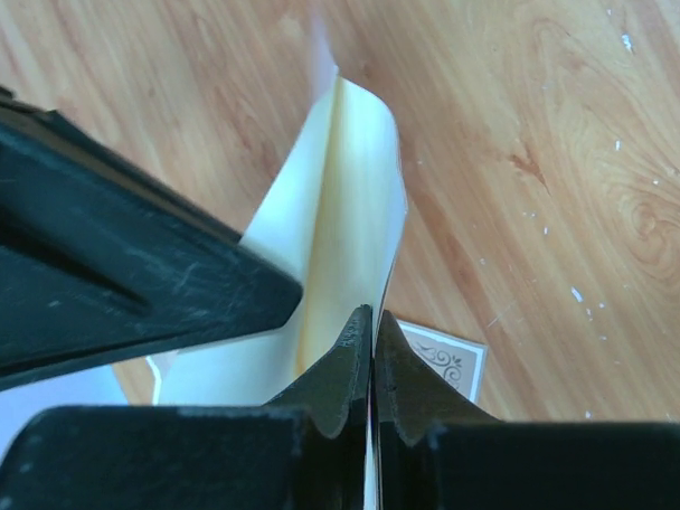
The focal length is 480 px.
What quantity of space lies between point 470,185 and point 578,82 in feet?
0.247

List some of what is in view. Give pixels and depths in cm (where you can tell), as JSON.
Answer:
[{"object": "wood table", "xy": [622, 268], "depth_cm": 23.4}, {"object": "plain cream sheet", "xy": [342, 214]}]

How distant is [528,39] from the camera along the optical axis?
0.238 meters

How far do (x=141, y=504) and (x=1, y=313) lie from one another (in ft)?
0.342

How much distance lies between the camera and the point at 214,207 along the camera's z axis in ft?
1.312

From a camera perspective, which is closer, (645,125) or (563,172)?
(645,125)

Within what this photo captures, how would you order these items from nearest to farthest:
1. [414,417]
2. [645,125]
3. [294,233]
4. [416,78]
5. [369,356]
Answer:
[414,417] < [369,356] < [294,233] < [645,125] < [416,78]

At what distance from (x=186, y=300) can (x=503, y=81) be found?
0.206 metres

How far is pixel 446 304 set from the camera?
0.297m

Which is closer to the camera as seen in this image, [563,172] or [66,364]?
[66,364]

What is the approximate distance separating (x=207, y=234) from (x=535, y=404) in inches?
9.29

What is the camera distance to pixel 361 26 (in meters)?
0.290

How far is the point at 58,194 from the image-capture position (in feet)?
0.362

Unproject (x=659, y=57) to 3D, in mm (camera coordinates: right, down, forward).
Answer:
(144, -89, 207)

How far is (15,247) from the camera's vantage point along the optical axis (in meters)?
0.109

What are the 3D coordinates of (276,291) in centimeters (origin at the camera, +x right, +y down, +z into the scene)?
(-1.5, 0.9, 12.2)

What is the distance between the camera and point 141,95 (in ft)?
1.386

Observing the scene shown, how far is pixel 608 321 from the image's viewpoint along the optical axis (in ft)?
0.797
